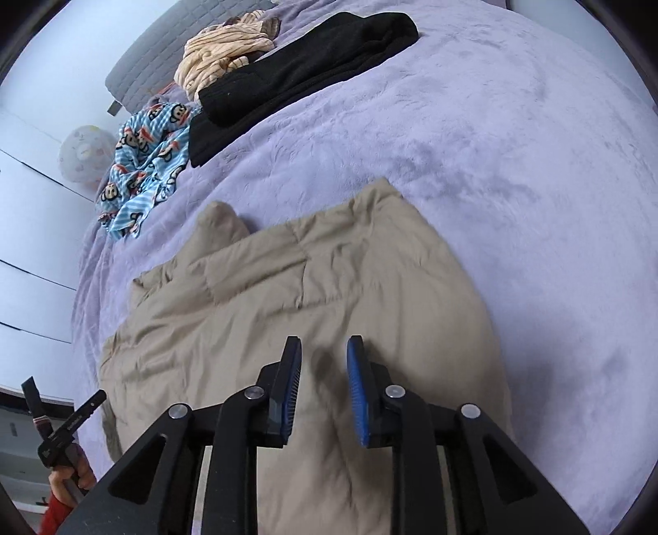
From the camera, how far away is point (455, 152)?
189 mm

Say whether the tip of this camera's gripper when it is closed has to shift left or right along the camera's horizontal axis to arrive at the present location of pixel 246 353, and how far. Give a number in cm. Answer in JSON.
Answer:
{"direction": "left", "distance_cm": 4.9}

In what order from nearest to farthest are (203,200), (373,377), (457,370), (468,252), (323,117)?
(373,377)
(457,370)
(468,252)
(323,117)
(203,200)

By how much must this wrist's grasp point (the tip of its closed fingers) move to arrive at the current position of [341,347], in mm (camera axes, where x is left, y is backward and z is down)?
(-9, -6, -1)

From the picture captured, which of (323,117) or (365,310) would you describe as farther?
(323,117)

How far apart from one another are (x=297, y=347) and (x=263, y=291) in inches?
2.72

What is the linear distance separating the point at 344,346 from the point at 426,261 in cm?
6.9

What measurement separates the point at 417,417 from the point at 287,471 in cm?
9.7

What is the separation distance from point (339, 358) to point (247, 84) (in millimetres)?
470

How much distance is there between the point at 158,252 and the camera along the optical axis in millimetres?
382

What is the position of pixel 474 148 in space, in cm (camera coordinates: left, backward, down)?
(-14.0, -17.9, -12.2)

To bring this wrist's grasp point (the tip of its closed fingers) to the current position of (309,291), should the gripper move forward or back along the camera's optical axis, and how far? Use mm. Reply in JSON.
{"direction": "forward", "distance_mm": 31}

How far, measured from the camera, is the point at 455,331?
0.386 feet

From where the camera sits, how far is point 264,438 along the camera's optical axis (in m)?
0.065

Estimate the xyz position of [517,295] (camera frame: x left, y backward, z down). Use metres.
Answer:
(-0.135, -0.138, 0.010)

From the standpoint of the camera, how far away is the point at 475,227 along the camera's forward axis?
166 mm

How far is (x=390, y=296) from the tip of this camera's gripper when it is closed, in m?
0.048

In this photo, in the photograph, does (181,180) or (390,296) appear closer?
(390,296)

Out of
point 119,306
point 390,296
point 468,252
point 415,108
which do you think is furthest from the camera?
point 119,306

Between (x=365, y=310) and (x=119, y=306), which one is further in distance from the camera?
(x=119, y=306)

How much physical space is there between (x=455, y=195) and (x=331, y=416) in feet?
0.611

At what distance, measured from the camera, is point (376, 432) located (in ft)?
0.211

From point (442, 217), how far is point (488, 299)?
0.247 feet

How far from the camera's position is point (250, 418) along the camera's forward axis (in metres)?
0.067

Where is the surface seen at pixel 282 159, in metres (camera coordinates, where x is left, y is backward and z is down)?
(0.050, -0.290, -0.152)

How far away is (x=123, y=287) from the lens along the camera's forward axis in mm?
420

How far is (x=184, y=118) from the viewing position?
521 mm
